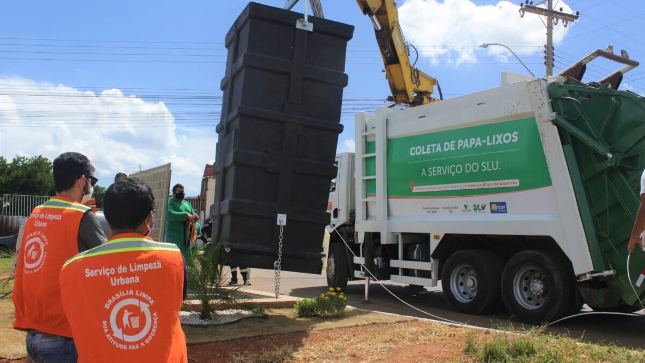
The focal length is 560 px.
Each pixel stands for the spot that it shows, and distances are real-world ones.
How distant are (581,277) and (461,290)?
1.90m

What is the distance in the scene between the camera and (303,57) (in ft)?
20.7

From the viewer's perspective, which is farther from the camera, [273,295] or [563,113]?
[273,295]

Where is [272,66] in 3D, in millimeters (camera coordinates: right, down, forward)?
(-548, -1261, 6176)

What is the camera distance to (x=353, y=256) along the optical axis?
9891 millimetres

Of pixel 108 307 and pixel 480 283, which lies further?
pixel 480 283

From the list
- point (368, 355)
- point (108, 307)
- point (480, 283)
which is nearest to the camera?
point (108, 307)

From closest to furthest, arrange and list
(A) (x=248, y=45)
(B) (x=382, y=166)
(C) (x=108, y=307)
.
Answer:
(C) (x=108, y=307), (A) (x=248, y=45), (B) (x=382, y=166)

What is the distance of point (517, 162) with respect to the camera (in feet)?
23.1

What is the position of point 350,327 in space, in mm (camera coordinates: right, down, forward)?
(294, 1524, 5844)

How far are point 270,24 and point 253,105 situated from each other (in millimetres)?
923

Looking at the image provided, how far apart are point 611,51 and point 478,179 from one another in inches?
108

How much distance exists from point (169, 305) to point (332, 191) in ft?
28.5

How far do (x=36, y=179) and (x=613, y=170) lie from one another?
1865 inches

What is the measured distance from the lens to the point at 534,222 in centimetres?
683

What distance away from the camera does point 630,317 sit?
7914mm

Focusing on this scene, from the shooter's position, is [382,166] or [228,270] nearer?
[228,270]

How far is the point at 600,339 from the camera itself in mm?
6223

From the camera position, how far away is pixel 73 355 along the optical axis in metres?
2.63

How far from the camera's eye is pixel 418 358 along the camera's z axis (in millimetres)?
4633

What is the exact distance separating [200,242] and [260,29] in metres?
5.00

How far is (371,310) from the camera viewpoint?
8.20 metres

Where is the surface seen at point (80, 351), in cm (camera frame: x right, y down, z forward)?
(-92, 65, 213)
